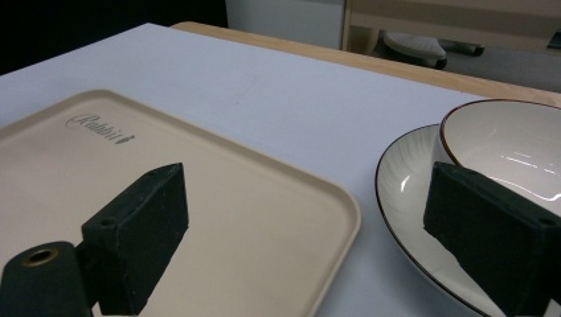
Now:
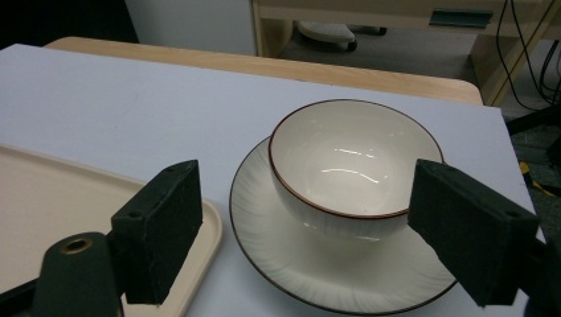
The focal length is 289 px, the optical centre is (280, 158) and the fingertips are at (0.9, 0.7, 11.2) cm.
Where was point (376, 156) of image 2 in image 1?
[556, 172]
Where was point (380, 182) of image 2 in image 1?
[551, 201]
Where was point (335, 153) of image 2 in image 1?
[504, 161]
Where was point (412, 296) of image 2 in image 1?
out of view
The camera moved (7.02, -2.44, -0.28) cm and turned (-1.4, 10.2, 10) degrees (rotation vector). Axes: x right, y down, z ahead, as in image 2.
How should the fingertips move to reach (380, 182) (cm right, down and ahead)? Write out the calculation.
Same point in image 1: (551, 201)
Lens distortion: small
With the camera's turn undone = (551, 201) rotated by (1.4, -10.2, -10) degrees = (469, 151)
Shift in x = 469 - 380 = 89 px
Pixels from centre = 469 - 280 = 189 px
Depth = (focal length × move right - pixels from centre × move ahead) / shift = (289 × 7.02 - 189 × (-0.28)) / 89 = (2028.78 - (-52.92)) / 89 = 2081.7 / 89 = 23.4 cm
Right of the camera = (x - centre x) × depth / focal length = (380 - 280) × 23.4 / 289 = 8.1 cm
Down from the camera = (y - centre y) × depth / focal length = (182 - 158) × 23.4 / 289 = 1.9 cm
From the fingertips = (right, down, depth) - fingertips = (8.1, 1.9, 23.4) - (0.9, 0.7, 11.2) = (7.2, 1.2, 12.2) cm
Would the fingertips close on that exact spot? no
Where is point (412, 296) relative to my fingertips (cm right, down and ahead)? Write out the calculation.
Same point in image 1: out of view, so can't triangulate
Estimated depth ≈ 17.1 cm
Right of the camera ≈ 7.9 cm
Down from the camera ≈ 8.3 cm
From the fingertips = (right, down, depth) - fingertips = (7.9, 8.3, 17.1) - (0.9, 0.7, 11.2) = (7.0, 7.6, 5.9) cm
Would the fingertips close on that exact spot? no
